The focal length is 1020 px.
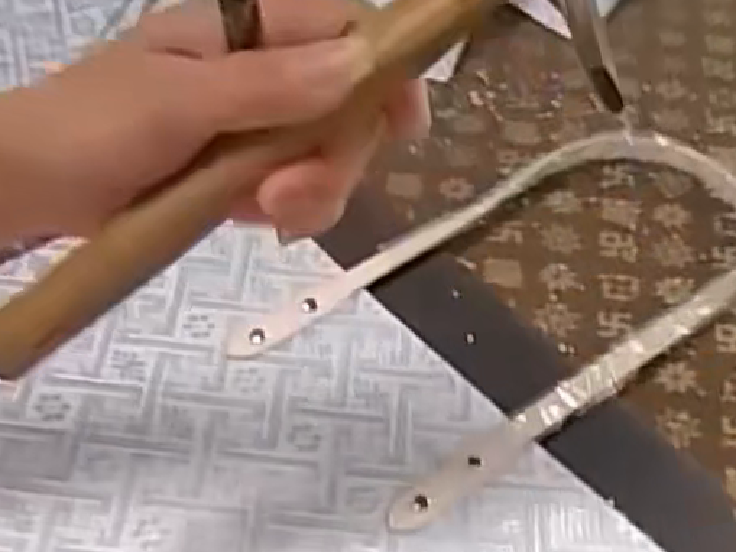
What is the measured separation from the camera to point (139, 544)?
0.461 meters

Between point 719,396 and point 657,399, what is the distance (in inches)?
1.42

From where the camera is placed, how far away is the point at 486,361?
530mm

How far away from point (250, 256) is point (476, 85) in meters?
0.222

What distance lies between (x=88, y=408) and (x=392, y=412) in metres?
0.148

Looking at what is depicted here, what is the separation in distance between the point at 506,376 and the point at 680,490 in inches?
4.07

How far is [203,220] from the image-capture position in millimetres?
349

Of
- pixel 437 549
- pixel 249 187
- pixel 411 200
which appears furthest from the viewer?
pixel 411 200

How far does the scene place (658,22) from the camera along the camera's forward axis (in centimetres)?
73.5

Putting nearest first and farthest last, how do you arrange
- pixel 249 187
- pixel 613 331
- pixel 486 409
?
1. pixel 249 187
2. pixel 486 409
3. pixel 613 331

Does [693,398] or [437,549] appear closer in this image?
[437,549]

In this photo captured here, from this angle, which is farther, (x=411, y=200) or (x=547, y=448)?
(x=411, y=200)

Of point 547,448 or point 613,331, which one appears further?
point 613,331

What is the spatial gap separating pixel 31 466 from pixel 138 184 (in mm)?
206

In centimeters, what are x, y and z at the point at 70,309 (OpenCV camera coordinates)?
(-10.0, 1.2, 35.9)

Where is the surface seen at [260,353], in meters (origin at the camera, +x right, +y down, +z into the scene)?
(-0.054, 0.040, 0.534)

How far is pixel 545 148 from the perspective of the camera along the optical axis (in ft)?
2.166

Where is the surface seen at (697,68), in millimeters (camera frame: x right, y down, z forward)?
(230, -144, 713)

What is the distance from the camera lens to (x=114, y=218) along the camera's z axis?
35.1cm

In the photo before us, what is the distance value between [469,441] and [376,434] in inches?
1.79

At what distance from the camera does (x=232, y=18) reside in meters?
0.319

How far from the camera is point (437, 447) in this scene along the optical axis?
49.1 centimetres

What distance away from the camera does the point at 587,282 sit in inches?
23.11
